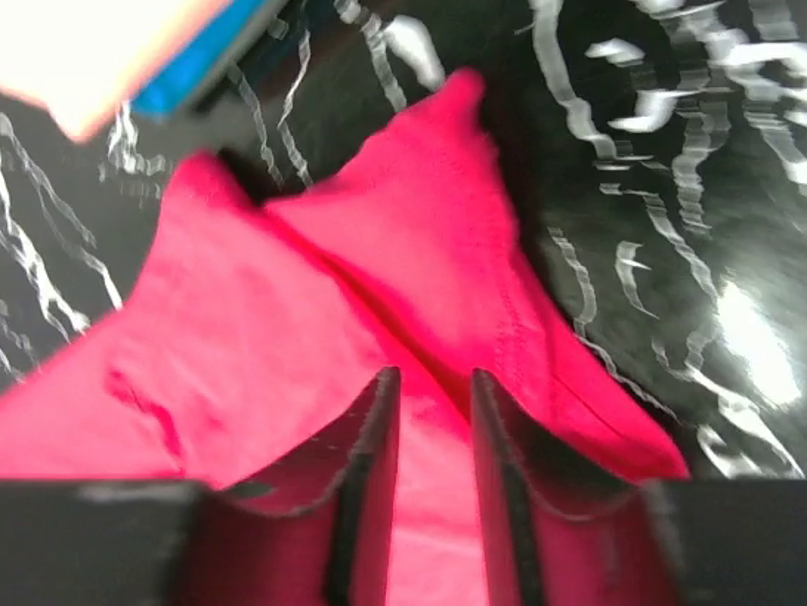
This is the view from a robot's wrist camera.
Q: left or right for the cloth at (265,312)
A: left
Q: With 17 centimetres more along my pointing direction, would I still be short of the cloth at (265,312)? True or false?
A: False.
